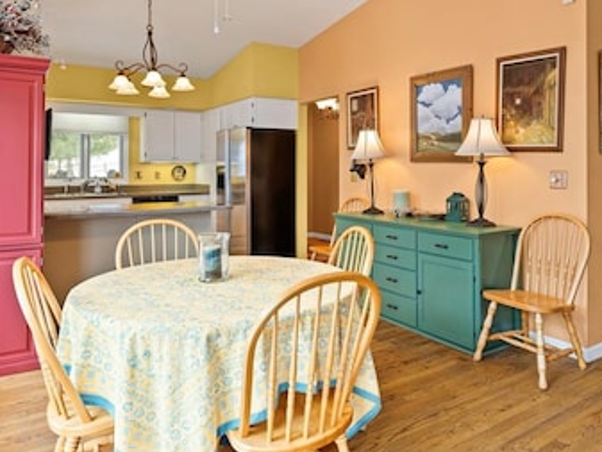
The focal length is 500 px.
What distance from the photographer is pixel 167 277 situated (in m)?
2.25

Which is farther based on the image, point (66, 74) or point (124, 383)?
point (66, 74)

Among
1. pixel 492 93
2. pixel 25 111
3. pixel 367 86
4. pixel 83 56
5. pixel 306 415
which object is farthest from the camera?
pixel 83 56

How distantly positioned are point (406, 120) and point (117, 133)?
3.94 meters

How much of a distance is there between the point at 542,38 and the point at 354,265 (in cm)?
208

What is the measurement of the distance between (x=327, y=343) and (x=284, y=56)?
490 centimetres

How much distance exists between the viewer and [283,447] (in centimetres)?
157

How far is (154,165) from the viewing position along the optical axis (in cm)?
700

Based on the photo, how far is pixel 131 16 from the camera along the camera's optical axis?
198 inches

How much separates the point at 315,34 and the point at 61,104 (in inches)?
126

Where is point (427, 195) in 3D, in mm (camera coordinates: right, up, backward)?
(1127, 284, -4407)

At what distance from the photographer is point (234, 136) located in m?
5.94

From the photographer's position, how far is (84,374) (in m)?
1.79

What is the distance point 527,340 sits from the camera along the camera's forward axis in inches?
131

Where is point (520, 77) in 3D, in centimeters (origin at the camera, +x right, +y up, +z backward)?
(158, 107, -345)

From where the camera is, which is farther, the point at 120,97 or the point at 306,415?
the point at 120,97

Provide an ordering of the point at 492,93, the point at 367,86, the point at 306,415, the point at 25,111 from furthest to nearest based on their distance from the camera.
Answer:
1. the point at 367,86
2. the point at 492,93
3. the point at 25,111
4. the point at 306,415

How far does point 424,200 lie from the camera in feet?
14.6

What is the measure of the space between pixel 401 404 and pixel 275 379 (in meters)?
1.40

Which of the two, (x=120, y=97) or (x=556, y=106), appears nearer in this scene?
(x=556, y=106)

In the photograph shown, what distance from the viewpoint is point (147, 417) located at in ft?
5.44

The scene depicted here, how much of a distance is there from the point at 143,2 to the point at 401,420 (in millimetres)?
4296

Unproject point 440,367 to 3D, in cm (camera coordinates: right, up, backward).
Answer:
(88, -87, -326)
